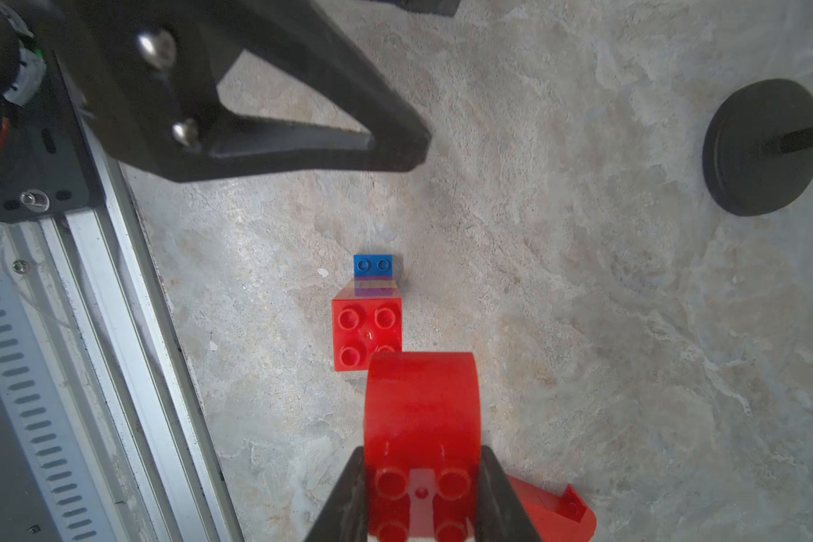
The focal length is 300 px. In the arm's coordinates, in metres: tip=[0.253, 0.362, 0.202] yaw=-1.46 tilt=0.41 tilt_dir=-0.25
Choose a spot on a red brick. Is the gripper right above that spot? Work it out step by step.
Red brick: pixel (422, 408)
Going straight down, the gripper lands at: (422, 460)
Offset right in the picture ~ -0.002 m
Offset up in the picture ~ 0.020 m
Picture right, in the arm's axes = (cos(yaw), sin(yaw)) = (cos(-1.46), sin(-1.46)) = (0.111, -0.994)
Picture up, in the arm's axes = (-sin(yaw), cos(yaw)) = (0.994, 0.111)
Move = offset right * picture right + offset up * picture up = -0.002 * (0.111, -0.994) + 0.020 * (0.994, 0.111) = (0.020, 0.004) m
Target = tip + move = (0.253, 0.362) + (0.020, 0.004) = (0.273, 0.366) m
Length of the move = sqrt(0.020**2 + 0.004**2) = 0.02040 m
Lined up (within 0.02 m)? 0.02040 >= 0.02, so no
